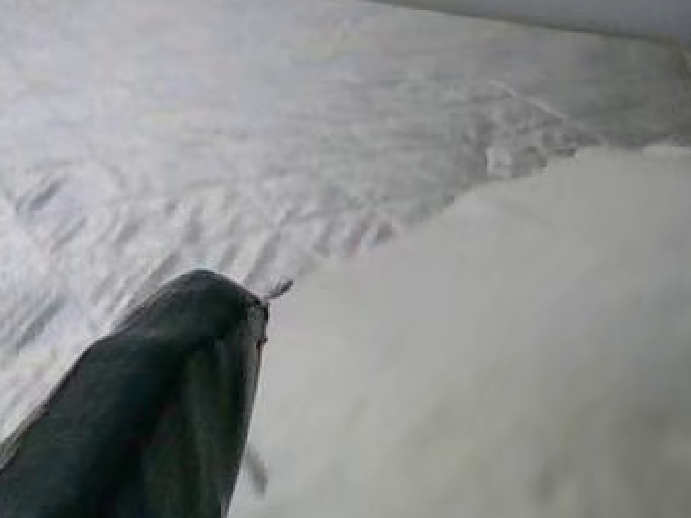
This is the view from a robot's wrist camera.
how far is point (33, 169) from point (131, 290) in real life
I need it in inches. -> 9.2 in
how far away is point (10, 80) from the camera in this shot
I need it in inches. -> 38.9 in
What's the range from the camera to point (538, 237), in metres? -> 0.437 m
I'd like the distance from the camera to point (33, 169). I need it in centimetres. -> 80.4 cm
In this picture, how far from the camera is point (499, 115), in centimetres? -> 98.5 cm
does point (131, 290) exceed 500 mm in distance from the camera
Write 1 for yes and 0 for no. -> 1
